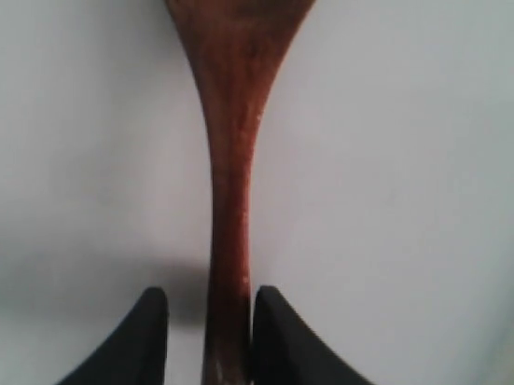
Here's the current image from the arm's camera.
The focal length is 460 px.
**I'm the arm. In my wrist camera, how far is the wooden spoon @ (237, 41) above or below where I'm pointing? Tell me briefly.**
Move 7.0 centimetres up.

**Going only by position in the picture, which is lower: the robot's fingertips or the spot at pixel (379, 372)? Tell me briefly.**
In the picture, the spot at pixel (379, 372) appears lower than the robot's fingertips.

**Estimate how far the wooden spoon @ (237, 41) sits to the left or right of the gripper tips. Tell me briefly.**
Approximately 0.5 centimetres to the right.

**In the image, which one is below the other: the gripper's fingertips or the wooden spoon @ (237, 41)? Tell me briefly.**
In the image, the gripper's fingertips are below the wooden spoon @ (237, 41).

